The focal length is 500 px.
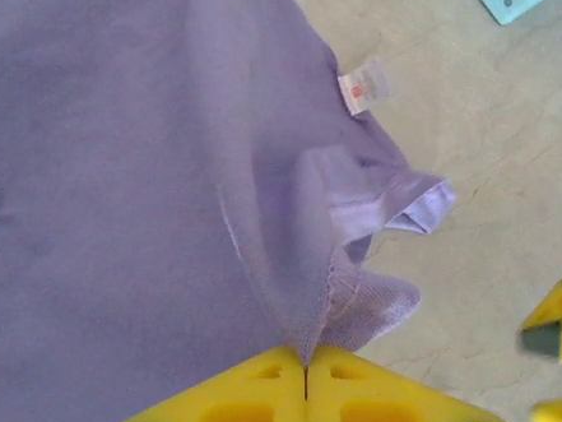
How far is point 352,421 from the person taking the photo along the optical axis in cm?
7.3

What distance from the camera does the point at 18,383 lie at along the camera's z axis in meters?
0.244

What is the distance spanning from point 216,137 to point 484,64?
0.885 ft

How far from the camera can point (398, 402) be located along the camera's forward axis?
0.236ft

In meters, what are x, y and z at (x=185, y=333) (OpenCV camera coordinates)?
(-0.050, 0.065, 0.271)

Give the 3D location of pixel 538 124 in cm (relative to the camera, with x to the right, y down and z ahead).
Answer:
(23.3, -7.8, 43.8)

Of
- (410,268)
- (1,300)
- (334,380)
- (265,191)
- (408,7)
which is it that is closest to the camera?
(334,380)

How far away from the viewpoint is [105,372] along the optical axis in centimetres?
25.4

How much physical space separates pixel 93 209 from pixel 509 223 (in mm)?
309

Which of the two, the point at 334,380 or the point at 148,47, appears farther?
the point at 148,47

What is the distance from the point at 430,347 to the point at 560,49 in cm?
34.0

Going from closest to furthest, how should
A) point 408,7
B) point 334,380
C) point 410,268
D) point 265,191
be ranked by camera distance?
point 334,380 → point 265,191 → point 410,268 → point 408,7

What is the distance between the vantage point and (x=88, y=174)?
284mm

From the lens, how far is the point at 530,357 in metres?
0.368

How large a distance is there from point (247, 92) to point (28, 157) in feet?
0.444

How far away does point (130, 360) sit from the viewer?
259mm

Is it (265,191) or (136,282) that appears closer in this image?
(136,282)

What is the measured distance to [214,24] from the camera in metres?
0.328

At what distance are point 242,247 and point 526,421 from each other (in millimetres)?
243

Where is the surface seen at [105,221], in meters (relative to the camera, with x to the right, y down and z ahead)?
(-0.096, 0.005, 0.279)

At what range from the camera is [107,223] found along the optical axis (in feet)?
0.914

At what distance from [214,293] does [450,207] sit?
7.61 inches

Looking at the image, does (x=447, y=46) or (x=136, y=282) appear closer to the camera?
(x=136, y=282)
